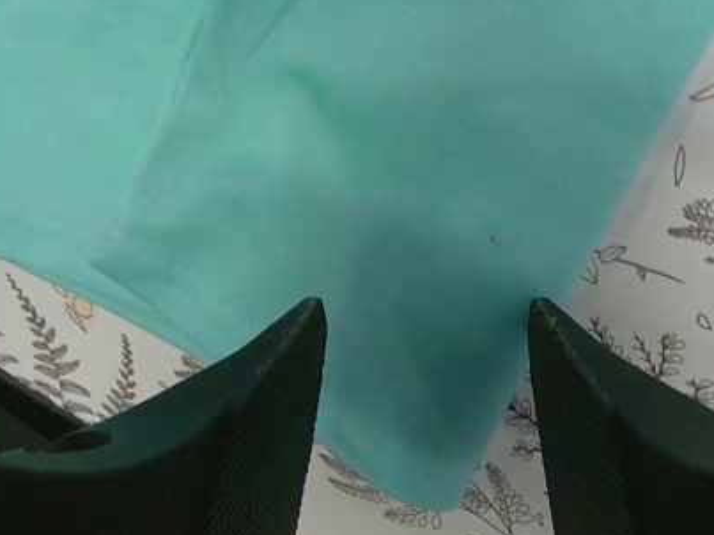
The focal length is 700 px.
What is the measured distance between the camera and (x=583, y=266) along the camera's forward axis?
15.5 cm

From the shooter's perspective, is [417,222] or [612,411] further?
[417,222]

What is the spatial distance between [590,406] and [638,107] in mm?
79

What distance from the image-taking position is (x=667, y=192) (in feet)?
0.47

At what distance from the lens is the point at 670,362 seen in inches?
6.07

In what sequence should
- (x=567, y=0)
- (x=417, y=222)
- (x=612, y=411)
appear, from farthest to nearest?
(x=417, y=222)
(x=567, y=0)
(x=612, y=411)

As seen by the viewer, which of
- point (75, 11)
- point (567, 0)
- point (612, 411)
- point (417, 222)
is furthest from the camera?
point (75, 11)

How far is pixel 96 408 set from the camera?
0.23m

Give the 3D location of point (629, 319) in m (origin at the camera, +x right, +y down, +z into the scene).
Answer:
(0.062, 0.012, 0.155)

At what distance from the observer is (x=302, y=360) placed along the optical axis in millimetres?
122

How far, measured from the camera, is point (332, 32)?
0.16m

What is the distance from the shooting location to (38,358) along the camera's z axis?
0.23 m

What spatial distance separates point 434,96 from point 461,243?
0.113ft

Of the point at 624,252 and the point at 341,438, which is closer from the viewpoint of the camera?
the point at 624,252

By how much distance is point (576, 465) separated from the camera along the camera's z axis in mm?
96

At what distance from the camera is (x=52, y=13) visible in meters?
0.19

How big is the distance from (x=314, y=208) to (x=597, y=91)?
7.2cm

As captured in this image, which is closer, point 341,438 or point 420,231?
point 420,231

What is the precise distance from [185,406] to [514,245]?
0.09 metres

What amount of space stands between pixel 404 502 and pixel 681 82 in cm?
12.8

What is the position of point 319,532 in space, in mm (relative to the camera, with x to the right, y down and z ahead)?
(-10, 77, 209)

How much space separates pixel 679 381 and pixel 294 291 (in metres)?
0.10

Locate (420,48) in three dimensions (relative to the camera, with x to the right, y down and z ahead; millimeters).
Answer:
(14, -49, 152)
